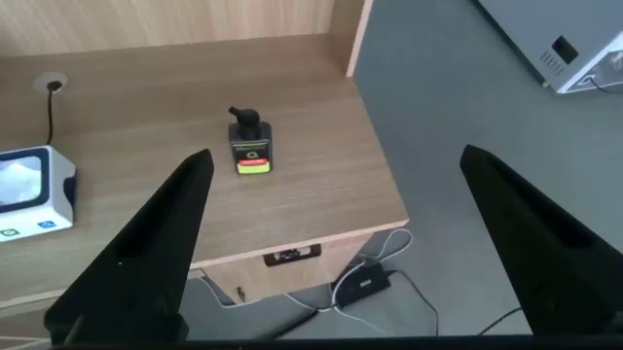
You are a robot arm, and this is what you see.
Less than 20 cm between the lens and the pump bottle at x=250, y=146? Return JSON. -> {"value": false}
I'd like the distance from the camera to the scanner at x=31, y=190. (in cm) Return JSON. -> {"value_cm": 44.8}
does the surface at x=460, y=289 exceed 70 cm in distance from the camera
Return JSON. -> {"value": true}
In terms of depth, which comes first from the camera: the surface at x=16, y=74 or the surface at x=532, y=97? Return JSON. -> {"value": "surface at x=16, y=74"}
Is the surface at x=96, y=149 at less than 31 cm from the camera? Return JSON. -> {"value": false}
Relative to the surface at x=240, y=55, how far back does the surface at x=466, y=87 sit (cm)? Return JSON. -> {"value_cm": 106.2}
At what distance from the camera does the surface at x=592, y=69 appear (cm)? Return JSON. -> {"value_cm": 166.5}
